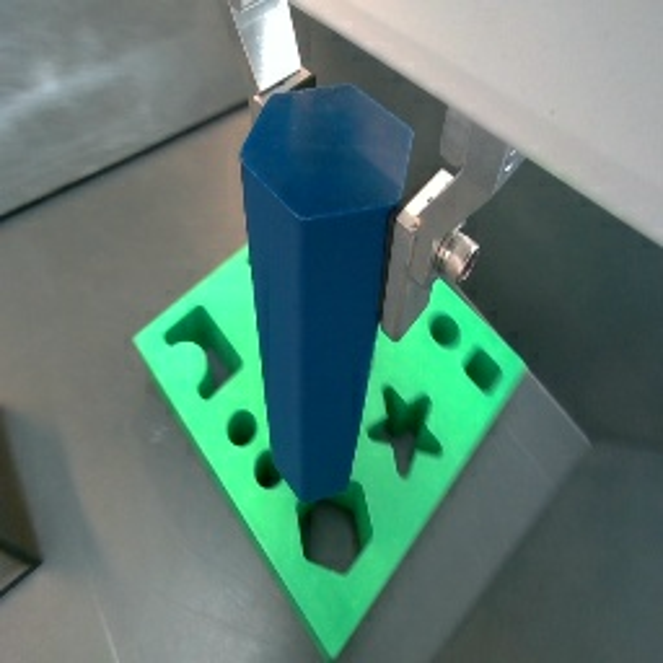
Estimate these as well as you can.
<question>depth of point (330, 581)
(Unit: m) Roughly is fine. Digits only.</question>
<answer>0.26</answer>
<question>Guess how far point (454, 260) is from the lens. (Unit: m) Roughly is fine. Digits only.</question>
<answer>0.11</answer>
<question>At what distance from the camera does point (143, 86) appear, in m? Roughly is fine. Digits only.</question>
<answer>0.48</answer>
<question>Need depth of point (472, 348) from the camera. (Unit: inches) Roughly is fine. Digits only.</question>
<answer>13</answer>
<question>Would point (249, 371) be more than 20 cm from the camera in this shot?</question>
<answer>yes</answer>
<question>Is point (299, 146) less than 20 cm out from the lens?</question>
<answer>yes</answer>
